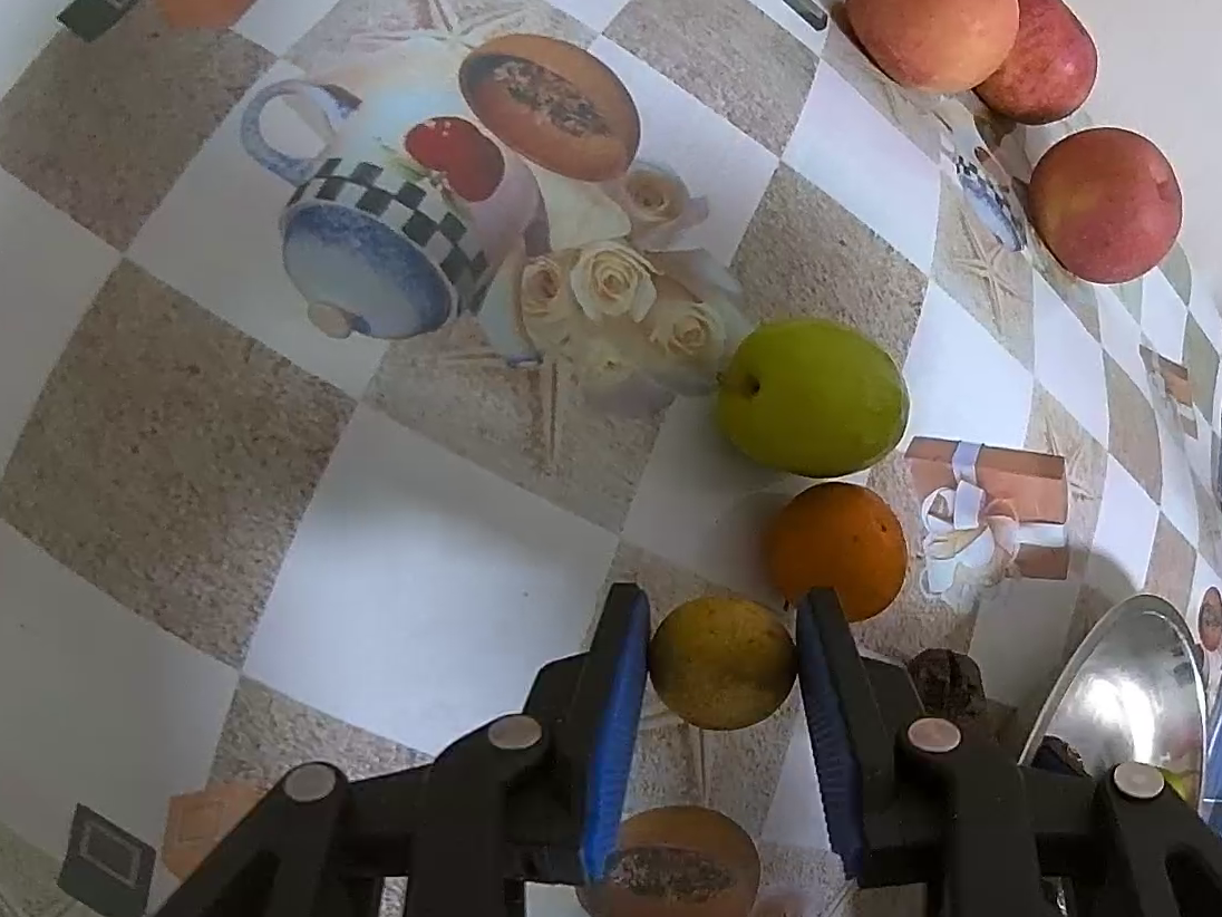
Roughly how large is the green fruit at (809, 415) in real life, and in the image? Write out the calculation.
True span ≈ 3.7 cm
Edge pixels: (795, 473), (834, 322)
Span in the image = √((834 - 795)² + (473 - 322)²) = 156 px
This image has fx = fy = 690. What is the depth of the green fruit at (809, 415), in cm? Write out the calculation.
Depth = focal length · true span / span in the image = 690 · 3.7 / 156 = 16.4 cm
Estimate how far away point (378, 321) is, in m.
0.134
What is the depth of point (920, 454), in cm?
21.4
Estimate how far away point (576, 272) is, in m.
0.162
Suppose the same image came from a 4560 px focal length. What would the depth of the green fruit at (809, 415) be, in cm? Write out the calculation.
Depth = focal length · true span / span in the image = 4560 · 3.7 / 156 = 108.2 cm
